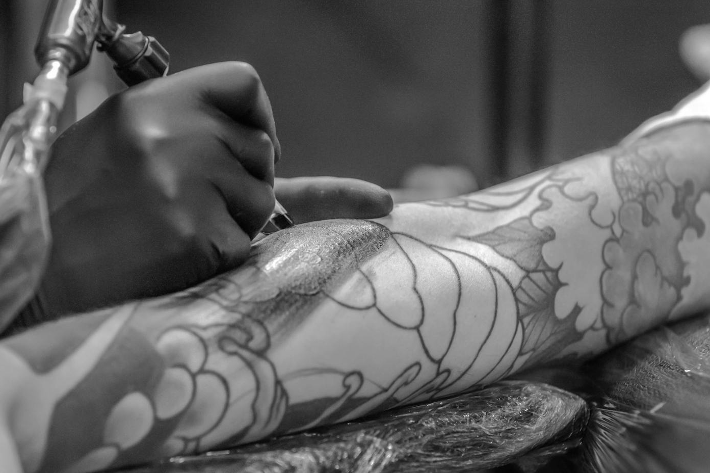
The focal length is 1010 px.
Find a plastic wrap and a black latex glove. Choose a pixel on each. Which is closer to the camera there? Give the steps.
Plastic wrap: at (0, 236), depth: about 32.7 cm
Black latex glove: at (160, 187), depth: about 38.5 cm
Compare the depths: 32.7 < 38.5
Answer: plastic wrap
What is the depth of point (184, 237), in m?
0.383
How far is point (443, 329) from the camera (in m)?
0.419
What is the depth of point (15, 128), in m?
0.338
